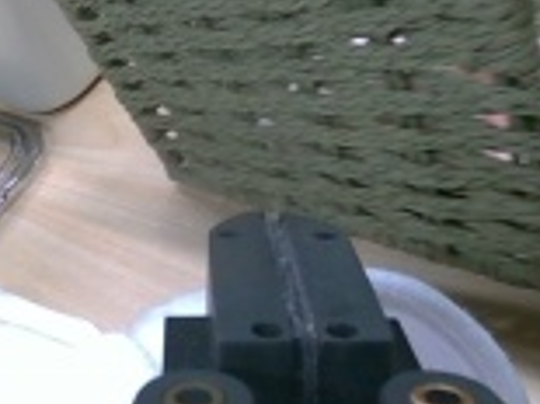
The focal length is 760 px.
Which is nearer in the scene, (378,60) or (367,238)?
(378,60)

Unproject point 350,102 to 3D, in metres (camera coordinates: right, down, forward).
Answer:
(0.019, -0.024, 0.184)

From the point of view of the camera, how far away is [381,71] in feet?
0.554

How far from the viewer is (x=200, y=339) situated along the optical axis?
0.300 feet

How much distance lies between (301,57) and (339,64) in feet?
0.037

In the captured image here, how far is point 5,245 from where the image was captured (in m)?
0.297

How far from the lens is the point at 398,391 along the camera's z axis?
0.075 m

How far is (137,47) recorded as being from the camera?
0.733 feet

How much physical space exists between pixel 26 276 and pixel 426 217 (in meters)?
0.156

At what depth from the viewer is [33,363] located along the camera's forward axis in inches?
7.36

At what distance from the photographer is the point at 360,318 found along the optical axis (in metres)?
0.085

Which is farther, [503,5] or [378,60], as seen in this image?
[378,60]

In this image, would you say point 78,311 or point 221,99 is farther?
point 78,311

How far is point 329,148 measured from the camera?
0.666 feet

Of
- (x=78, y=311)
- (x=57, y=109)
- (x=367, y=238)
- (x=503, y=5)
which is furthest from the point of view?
(x=57, y=109)

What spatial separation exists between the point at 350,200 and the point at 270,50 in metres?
0.051

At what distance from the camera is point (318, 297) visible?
0.089 m

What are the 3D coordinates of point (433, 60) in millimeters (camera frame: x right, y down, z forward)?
(33, -28, 157)

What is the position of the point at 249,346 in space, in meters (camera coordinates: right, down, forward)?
(-0.002, 0.015, 0.081)

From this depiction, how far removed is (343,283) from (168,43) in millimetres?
136

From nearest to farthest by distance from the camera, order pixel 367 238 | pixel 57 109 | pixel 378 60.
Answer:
pixel 378 60
pixel 367 238
pixel 57 109

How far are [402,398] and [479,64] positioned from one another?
93mm

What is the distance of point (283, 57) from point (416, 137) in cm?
3.7
